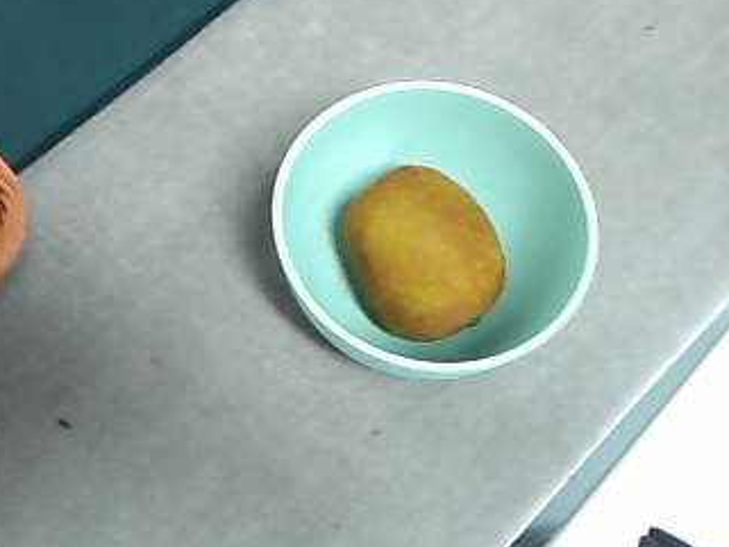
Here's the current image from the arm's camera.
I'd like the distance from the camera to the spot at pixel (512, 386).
Roughly 16.6 inches from the viewpoint.
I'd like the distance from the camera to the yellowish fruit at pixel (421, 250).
Roughly 15.5 inches from the viewpoint.
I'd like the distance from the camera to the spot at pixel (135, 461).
Roughly 15.3 inches from the viewpoint.
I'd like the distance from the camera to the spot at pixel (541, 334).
Roughly 14.7 inches from the viewpoint.
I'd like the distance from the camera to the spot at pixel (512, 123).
Roughly 16.4 inches from the viewpoint.
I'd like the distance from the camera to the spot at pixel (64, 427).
Roughly 15.3 inches from the viewpoint.
